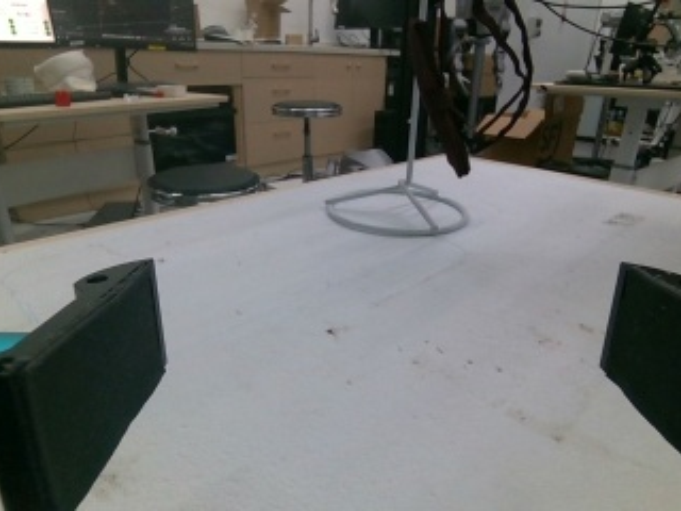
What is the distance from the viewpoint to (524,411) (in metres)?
0.202

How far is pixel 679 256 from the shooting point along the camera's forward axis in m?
0.373

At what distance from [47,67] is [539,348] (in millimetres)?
1818

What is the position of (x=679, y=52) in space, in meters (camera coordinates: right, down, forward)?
(1.295, -0.777, 1.762)

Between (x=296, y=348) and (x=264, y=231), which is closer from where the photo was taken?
(x=296, y=348)

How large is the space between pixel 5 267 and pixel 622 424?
0.385 m

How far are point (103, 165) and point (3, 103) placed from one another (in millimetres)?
572

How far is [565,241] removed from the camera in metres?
0.395

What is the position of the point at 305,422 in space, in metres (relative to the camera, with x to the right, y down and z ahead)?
(-0.015, 0.070, 0.194)

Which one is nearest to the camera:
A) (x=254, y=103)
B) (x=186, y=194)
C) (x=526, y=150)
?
(x=186, y=194)

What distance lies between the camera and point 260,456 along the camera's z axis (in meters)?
0.177

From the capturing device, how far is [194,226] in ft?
1.331

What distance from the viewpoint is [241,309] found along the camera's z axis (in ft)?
0.913

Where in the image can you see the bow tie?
(439, 96)

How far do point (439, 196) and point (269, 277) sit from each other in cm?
24.8

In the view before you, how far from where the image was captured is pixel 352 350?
0.243 metres

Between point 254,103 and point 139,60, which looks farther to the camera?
point 254,103

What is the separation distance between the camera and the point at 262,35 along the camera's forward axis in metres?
3.106
